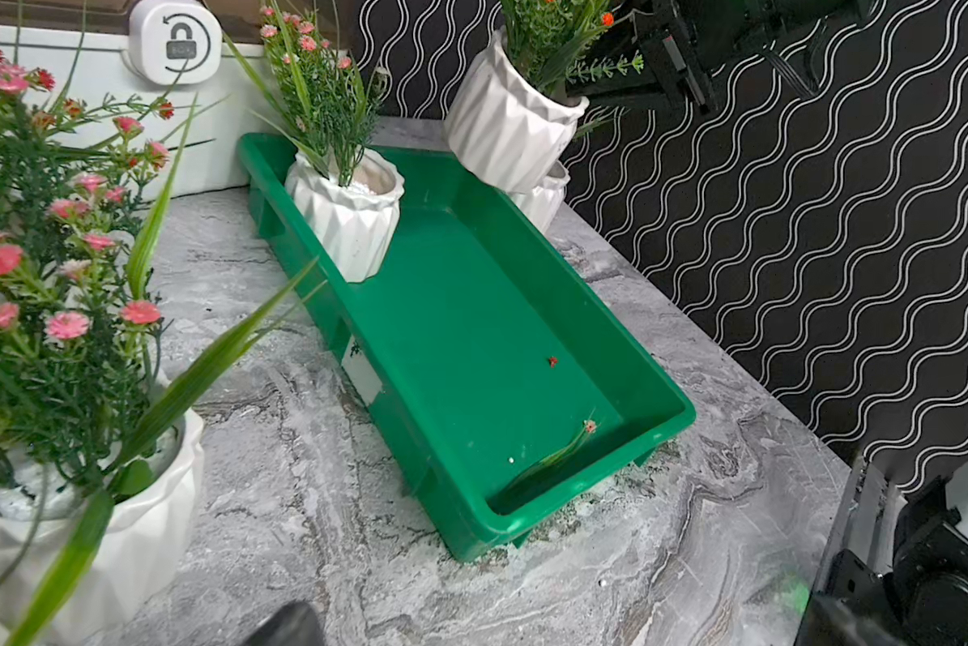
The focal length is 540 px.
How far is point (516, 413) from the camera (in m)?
0.451
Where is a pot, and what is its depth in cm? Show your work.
Location: (507, 128)
Opposite edges: (462, 81), (557, 158)
Size in pixels = sqrt((557 - 462)^2 + (158 - 81)^2) = 122 px
Actual size: about 8.7 cm
Distance = focal length * actual size / size in pixels = 540 * 8.7 / 122 = 38.5 cm
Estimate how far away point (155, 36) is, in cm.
32.6
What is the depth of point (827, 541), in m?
0.540
